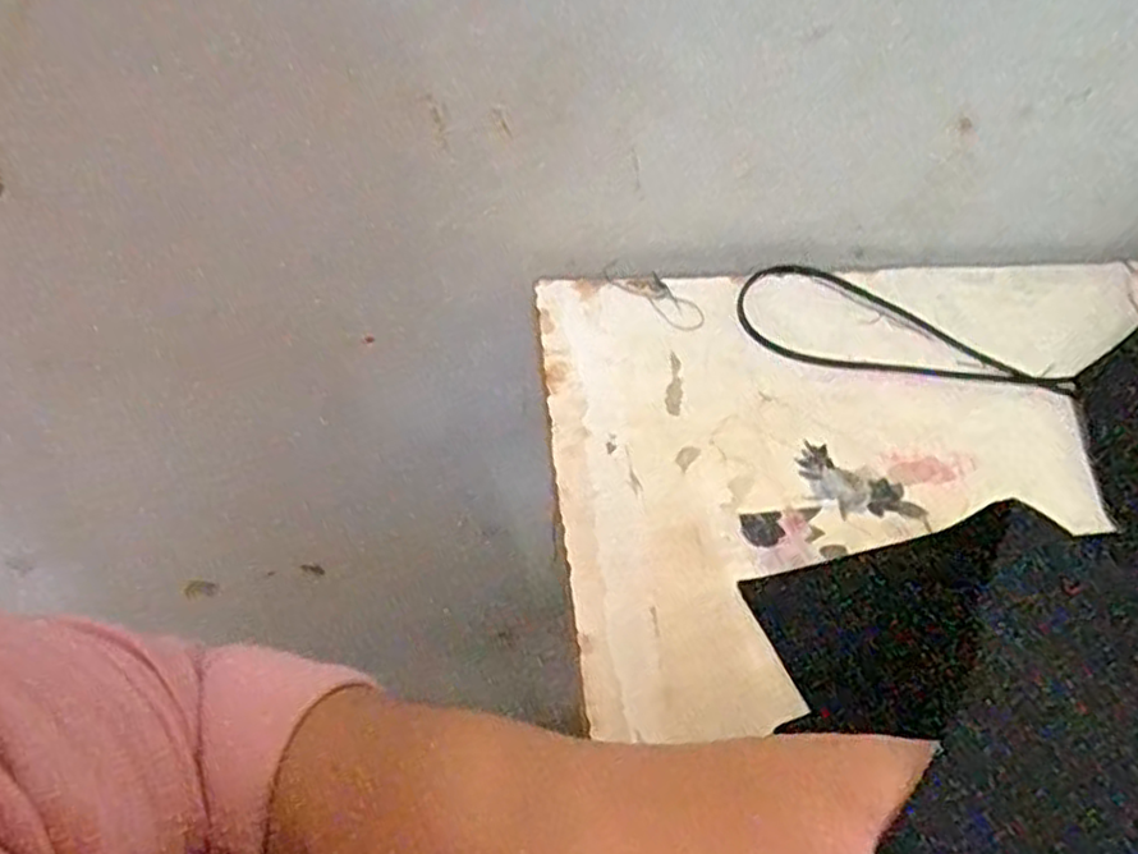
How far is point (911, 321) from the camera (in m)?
0.479
